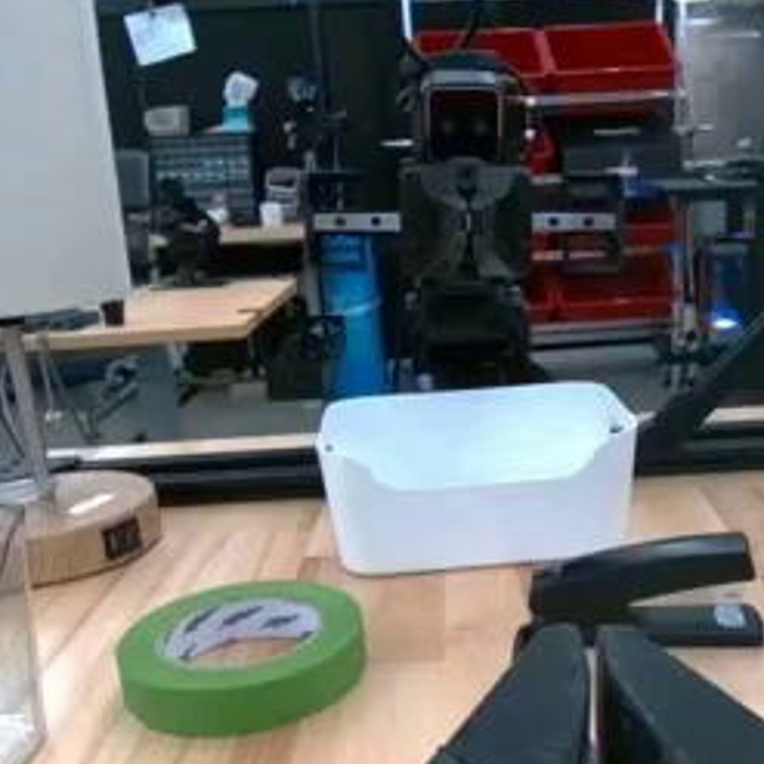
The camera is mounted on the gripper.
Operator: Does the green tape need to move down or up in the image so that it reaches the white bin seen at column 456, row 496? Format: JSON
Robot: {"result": "up"}
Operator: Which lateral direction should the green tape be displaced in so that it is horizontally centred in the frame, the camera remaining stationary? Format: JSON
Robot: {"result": "right"}
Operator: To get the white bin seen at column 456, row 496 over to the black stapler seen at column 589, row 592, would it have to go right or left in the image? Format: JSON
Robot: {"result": "right"}
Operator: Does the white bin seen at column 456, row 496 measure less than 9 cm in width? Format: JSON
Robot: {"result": false}
